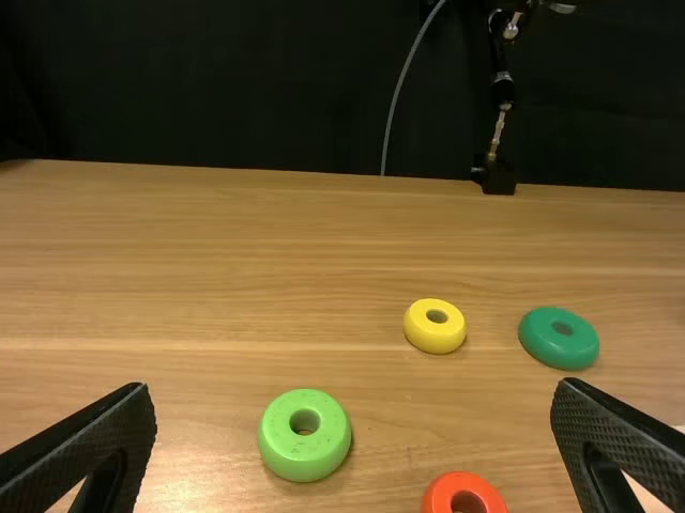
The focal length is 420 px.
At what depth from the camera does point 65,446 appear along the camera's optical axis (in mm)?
63

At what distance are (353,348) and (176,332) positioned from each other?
134 mm

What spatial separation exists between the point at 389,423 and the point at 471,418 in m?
0.055

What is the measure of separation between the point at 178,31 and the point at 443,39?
37.7 cm

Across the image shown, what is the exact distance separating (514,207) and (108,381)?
501mm

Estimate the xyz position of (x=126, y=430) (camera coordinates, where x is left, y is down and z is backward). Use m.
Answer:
(0.038, 0.030, -0.071)

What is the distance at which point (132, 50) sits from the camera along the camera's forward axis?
58.5cm

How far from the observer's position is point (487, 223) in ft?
1.686

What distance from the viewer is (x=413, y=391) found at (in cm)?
28.5

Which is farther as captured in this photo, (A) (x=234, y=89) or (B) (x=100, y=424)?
(A) (x=234, y=89)

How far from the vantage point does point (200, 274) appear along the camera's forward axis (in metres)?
0.380

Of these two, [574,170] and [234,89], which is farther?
[574,170]

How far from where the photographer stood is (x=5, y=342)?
0.956 feet

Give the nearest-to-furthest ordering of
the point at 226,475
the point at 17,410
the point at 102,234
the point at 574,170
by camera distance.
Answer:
the point at 226,475 < the point at 17,410 < the point at 102,234 < the point at 574,170

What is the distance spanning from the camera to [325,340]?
321 mm

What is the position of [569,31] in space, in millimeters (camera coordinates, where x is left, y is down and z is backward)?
(-341, -340, -630)

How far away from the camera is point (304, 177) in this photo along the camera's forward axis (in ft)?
1.944

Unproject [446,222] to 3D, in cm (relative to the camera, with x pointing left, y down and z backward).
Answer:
(-12.2, -3.8, -50.8)

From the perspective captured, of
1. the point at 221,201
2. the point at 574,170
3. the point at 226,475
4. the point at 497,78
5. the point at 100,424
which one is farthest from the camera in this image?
the point at 574,170

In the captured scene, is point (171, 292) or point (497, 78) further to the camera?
point (497, 78)

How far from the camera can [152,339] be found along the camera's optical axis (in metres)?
0.306

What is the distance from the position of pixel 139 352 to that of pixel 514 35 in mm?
511

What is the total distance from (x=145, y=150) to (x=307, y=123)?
26.2 cm
